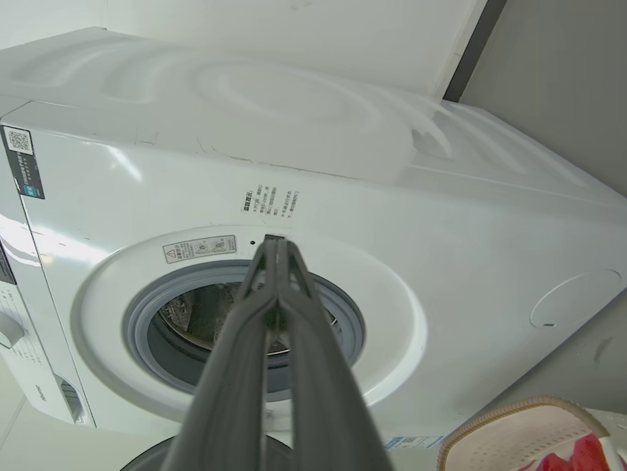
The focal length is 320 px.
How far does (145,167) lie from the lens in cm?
25.8

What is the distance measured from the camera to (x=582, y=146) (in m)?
0.553

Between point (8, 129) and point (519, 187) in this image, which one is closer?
point (8, 129)

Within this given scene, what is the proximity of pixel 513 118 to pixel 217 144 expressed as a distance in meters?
0.670

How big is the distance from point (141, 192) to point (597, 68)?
2.285ft

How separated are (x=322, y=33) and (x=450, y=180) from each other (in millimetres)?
579

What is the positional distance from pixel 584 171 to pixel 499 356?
0.322 metres

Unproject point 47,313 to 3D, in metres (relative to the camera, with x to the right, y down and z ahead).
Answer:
(-0.329, 0.097, 0.357)

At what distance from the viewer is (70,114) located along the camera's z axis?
25.5 centimetres

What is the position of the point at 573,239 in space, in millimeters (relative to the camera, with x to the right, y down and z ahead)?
(278, 4, 372)

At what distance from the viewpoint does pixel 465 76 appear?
0.842 m

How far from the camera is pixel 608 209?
404mm

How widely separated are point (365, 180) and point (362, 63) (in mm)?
618

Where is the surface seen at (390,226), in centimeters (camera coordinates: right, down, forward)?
(7.5, -0.9, 32.7)

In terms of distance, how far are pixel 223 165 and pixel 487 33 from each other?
819 millimetres

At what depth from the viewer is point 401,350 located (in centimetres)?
50.3

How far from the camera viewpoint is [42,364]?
1.399 ft

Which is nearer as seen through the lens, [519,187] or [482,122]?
[519,187]

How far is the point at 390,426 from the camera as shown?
0.635 m

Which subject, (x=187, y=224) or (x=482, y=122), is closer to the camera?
(x=187, y=224)

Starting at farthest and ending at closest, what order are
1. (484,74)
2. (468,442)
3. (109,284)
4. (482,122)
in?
(484,74)
(482,122)
(468,442)
(109,284)

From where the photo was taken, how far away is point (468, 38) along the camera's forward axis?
2.561ft

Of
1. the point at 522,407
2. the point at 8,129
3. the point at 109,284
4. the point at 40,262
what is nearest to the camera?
the point at 8,129
